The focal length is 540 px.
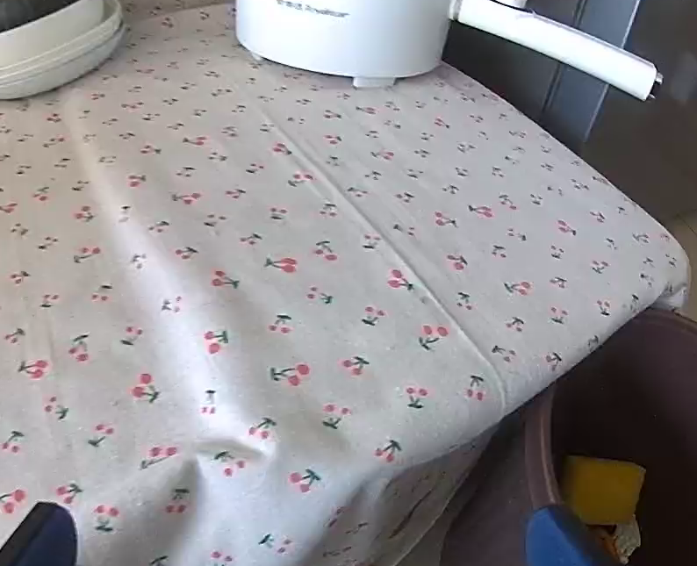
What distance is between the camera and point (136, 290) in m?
0.293

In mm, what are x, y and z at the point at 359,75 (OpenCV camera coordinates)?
(13, -193, 477)

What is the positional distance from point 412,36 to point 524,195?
7.38 inches

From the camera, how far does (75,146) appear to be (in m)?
0.382

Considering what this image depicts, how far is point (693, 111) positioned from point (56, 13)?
0.808 metres

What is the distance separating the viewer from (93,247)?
31.5cm

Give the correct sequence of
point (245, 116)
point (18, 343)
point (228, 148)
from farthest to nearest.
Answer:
point (245, 116) → point (228, 148) → point (18, 343)

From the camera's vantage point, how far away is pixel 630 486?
0.441 metres

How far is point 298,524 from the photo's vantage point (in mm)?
219

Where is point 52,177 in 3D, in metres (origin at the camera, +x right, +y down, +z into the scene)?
(-0.217, -0.085, 0.356)

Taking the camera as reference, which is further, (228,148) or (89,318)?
(228,148)

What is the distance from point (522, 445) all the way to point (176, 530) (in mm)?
216

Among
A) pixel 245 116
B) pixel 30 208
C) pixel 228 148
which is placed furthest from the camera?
pixel 245 116

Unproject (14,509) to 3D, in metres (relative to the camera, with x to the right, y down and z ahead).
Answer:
(-0.152, 0.099, 0.195)

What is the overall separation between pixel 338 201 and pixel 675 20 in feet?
1.576

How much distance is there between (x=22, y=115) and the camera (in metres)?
0.411

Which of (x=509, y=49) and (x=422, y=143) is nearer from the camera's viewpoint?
(x=422, y=143)

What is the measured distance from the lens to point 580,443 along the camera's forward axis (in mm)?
485

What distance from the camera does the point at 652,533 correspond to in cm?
44.5

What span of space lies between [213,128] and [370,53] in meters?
0.162

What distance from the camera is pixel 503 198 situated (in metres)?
0.388

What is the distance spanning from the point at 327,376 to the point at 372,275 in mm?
75
